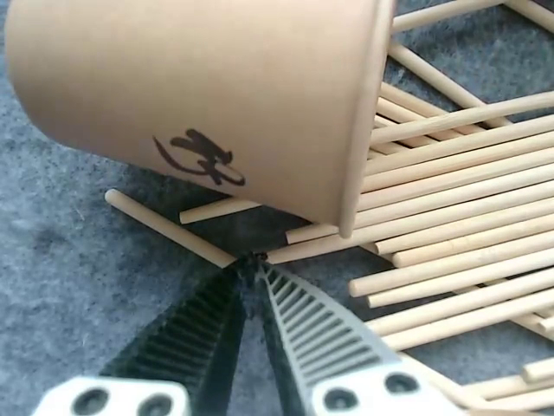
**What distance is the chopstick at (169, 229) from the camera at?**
13.5 centimeters

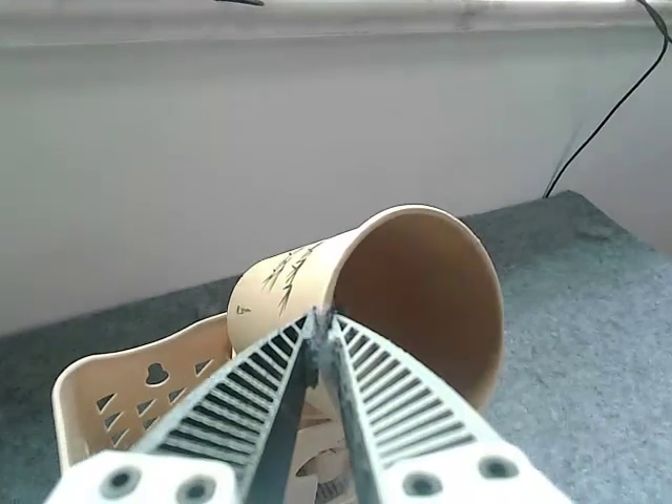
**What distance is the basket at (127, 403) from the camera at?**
23.3 centimeters

